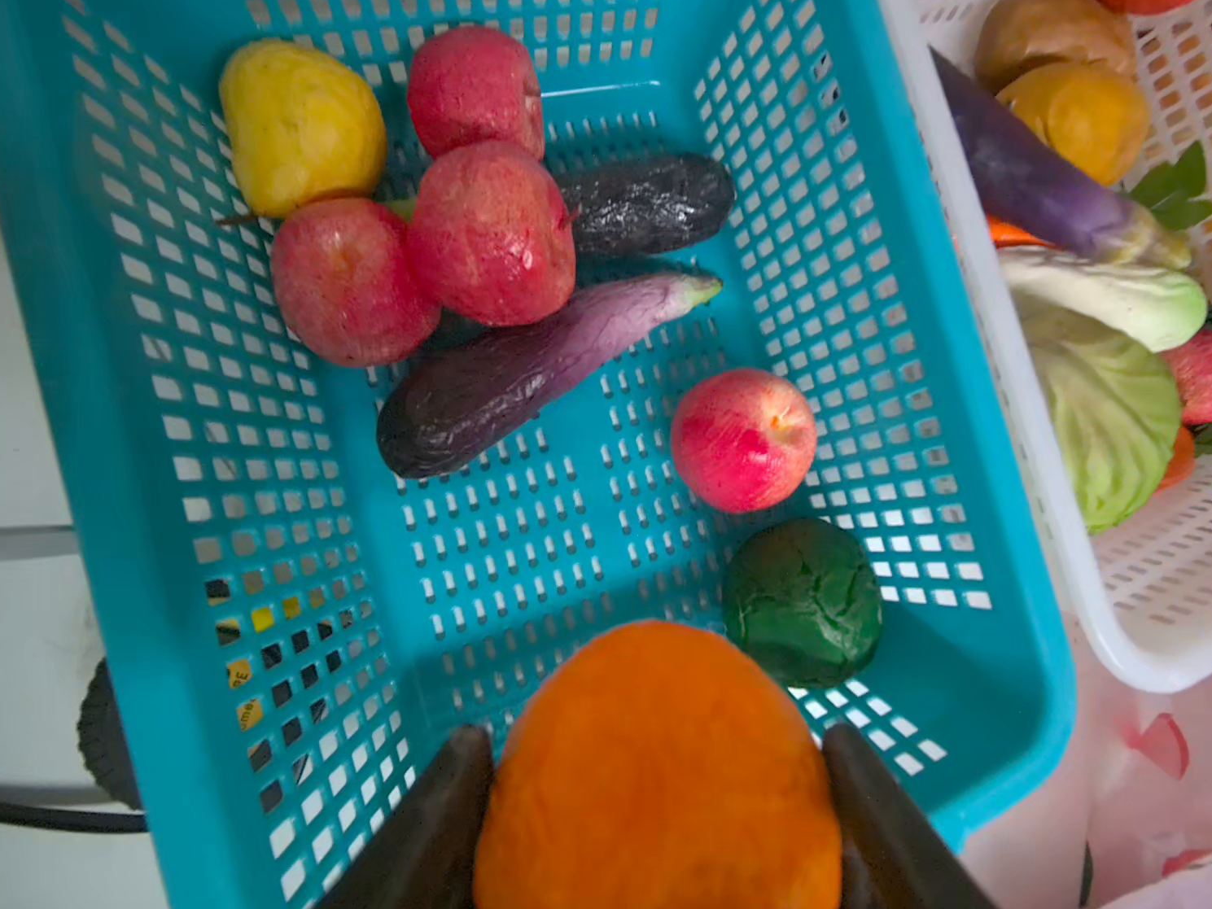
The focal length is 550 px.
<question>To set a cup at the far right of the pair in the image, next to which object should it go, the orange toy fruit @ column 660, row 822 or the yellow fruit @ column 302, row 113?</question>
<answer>the orange toy fruit</answer>
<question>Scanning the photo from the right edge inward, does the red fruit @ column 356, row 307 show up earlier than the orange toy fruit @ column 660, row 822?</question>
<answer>no</answer>
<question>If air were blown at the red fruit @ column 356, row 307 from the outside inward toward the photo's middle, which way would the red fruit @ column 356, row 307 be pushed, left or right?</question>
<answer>right</answer>
